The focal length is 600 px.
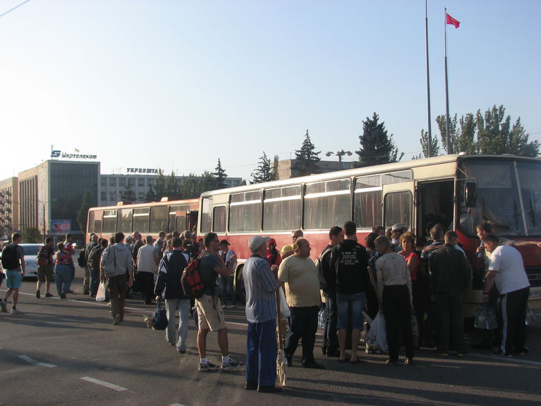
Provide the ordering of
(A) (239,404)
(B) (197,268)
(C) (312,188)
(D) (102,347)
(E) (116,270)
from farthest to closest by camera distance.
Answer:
(C) (312,188)
(E) (116,270)
(D) (102,347)
(B) (197,268)
(A) (239,404)

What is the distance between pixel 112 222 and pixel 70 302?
15.9 metres

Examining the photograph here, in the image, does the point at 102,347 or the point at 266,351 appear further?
the point at 102,347

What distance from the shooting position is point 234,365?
850 cm

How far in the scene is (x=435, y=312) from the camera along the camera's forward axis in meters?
9.59

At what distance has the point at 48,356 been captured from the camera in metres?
9.62

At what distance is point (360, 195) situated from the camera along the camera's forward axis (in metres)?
14.0

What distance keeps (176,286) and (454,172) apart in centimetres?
559

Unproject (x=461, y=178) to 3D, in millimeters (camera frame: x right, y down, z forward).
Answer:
(3568, -461, 11141)

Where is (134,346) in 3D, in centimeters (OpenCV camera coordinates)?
(-238, 250, 1042)

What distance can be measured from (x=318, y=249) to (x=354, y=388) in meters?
7.86

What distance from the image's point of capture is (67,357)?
376 inches

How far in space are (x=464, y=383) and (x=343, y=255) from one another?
7.77 feet

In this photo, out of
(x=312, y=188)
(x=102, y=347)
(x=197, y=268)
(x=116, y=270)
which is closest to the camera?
(x=197, y=268)

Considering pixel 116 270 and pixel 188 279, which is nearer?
pixel 188 279

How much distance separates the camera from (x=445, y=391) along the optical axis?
7.07 m

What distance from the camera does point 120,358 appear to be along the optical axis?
9.40m

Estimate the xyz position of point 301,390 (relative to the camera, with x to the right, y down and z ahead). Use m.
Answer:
(0.39, 2.29, 7.31)

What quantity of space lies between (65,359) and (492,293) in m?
6.88

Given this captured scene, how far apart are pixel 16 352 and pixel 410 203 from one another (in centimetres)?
791

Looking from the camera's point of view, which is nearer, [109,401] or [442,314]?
[109,401]

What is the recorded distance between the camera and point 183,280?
862 centimetres

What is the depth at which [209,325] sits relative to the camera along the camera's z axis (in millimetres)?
8445
